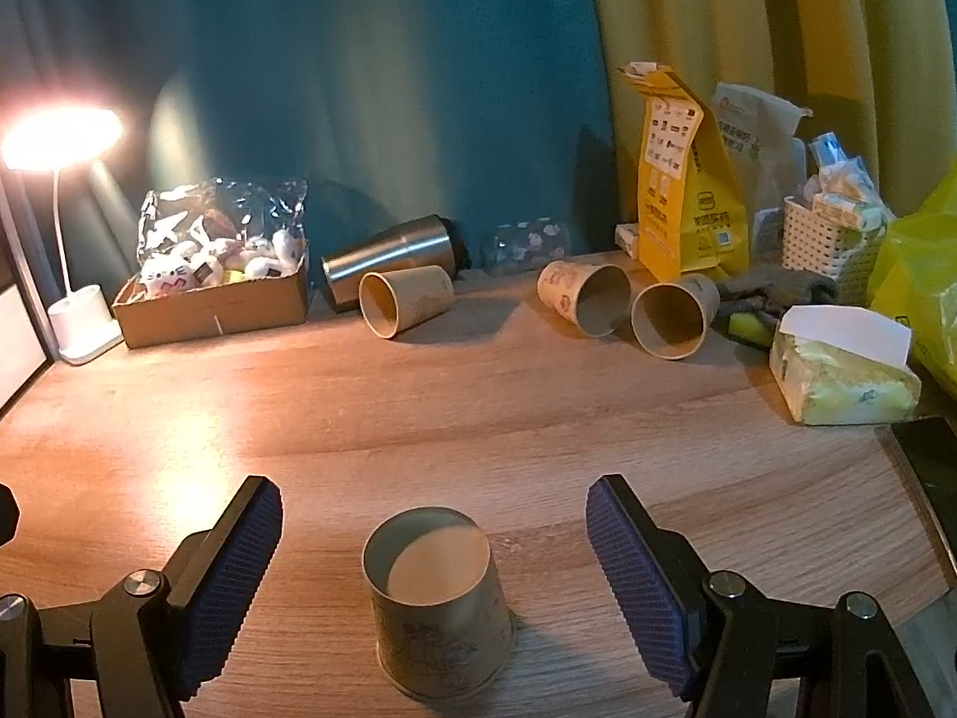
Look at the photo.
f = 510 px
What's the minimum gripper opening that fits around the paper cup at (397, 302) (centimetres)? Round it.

6 cm or so.

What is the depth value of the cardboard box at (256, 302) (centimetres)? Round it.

Close to 57 cm.

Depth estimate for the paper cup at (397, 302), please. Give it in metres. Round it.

Looks like 0.50 m.

